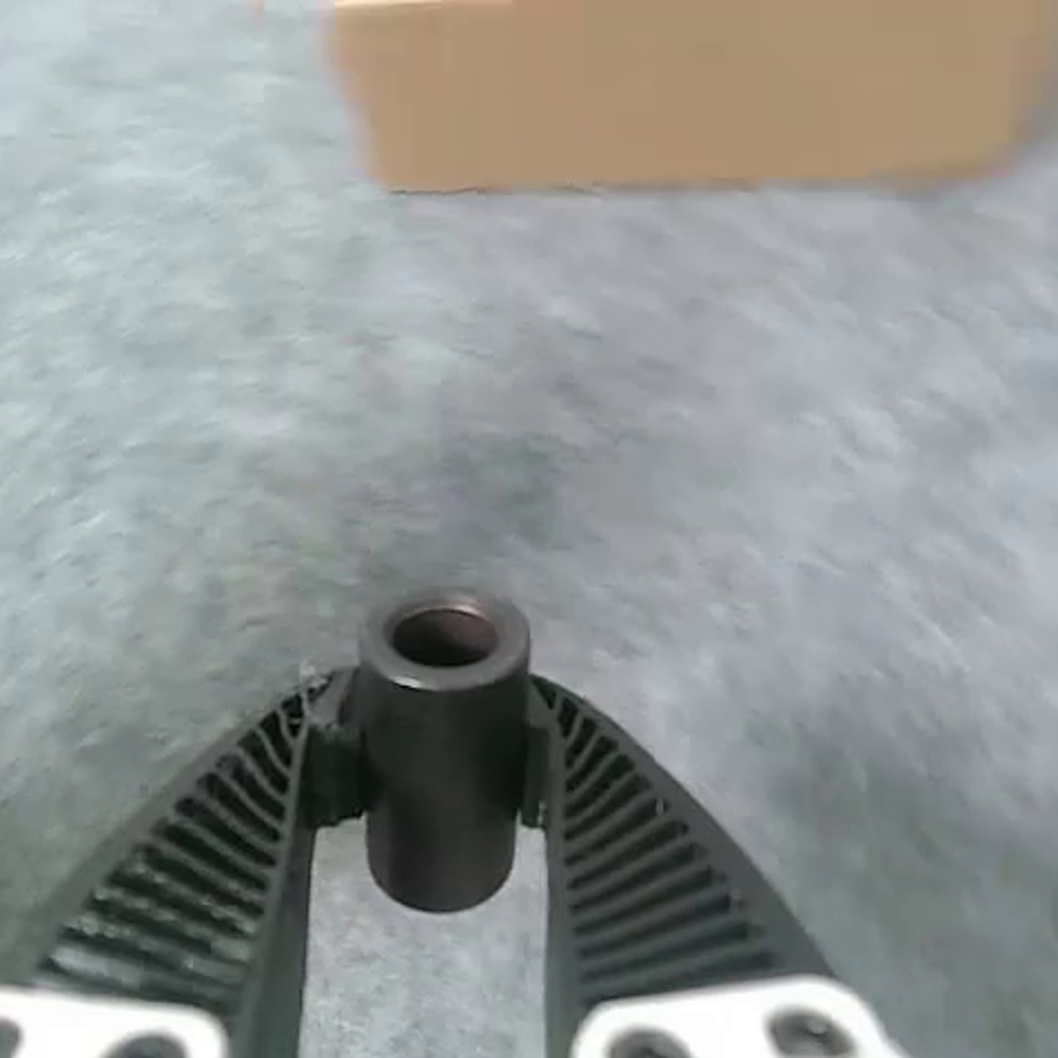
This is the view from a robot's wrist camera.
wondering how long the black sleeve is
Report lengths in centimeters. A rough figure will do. Around 4 cm.
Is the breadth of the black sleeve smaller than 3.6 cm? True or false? True.
